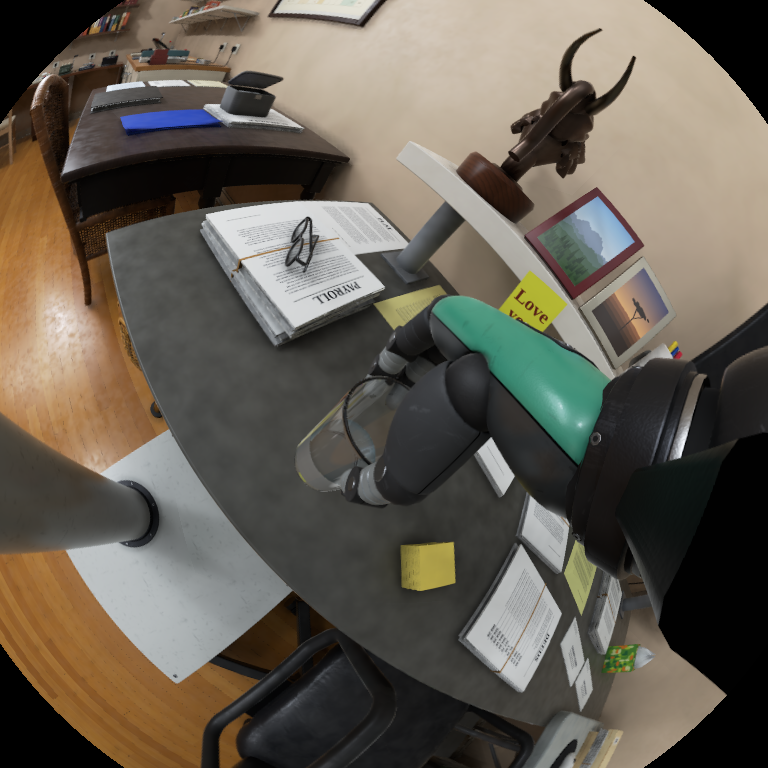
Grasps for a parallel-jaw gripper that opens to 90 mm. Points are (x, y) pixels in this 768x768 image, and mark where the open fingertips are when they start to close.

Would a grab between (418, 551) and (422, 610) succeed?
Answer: No

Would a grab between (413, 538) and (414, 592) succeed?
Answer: Yes

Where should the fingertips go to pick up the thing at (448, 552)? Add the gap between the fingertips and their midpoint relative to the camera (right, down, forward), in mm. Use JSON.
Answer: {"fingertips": [[415, 592], [430, 536]], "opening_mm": 85, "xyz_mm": [53, 242, 319]}

